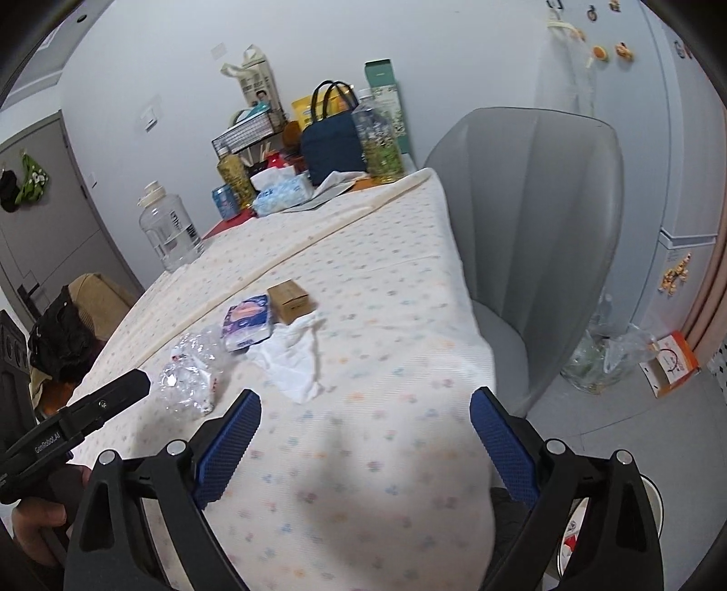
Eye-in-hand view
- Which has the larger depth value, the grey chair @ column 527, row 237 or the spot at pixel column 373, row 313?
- the grey chair @ column 527, row 237
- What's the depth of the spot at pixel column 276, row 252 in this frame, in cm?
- around 42.3 cm
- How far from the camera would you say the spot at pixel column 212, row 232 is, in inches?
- around 29.7 in
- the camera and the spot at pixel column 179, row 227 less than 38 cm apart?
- no
